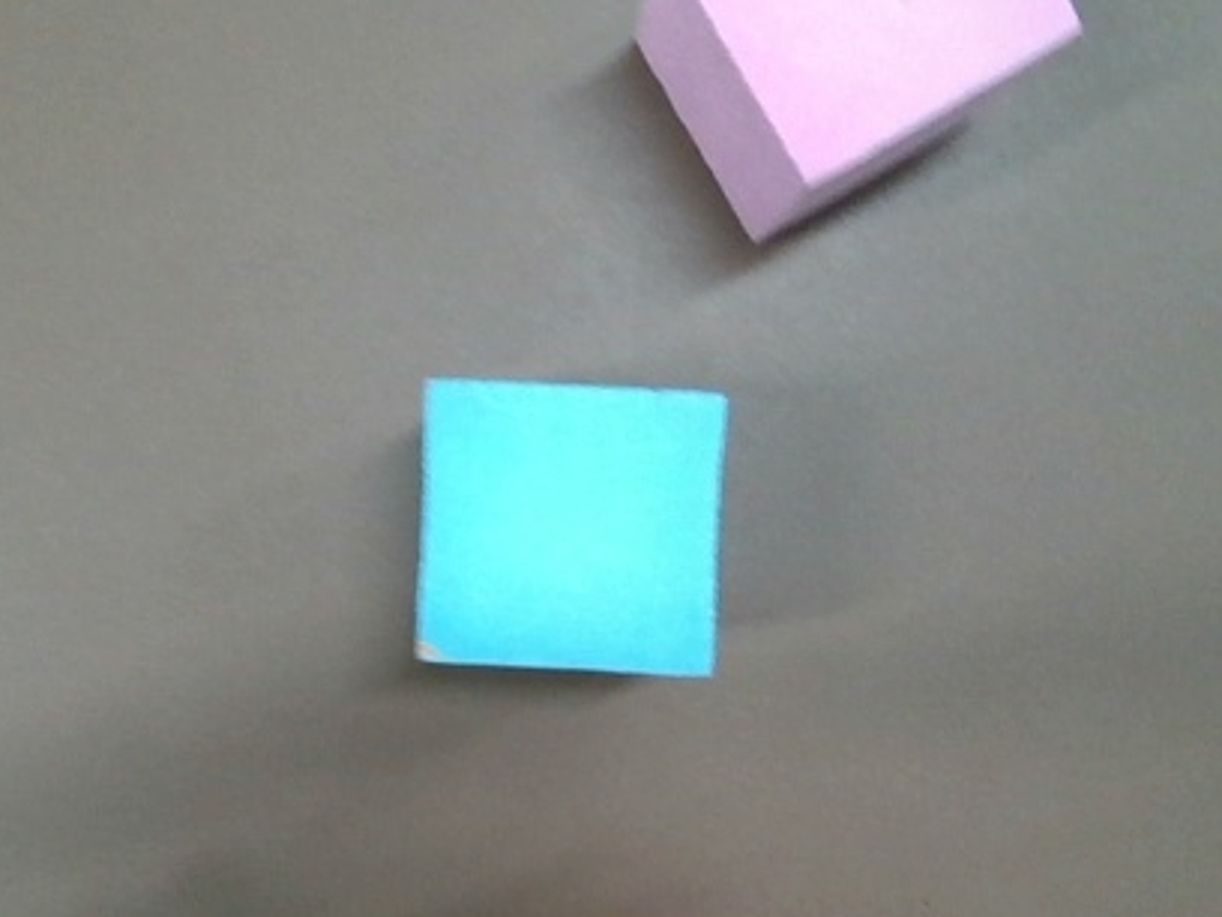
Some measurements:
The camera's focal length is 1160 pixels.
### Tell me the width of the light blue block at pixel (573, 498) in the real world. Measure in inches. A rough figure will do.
It measures about 2 inches.

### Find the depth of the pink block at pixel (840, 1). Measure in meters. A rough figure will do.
Roughly 0.23 meters from the viewpoint.

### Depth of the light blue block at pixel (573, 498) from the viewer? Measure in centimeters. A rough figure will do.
24 centimeters or so.

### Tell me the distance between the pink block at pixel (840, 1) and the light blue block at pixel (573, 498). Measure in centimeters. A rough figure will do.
It comes to 11 centimeters.

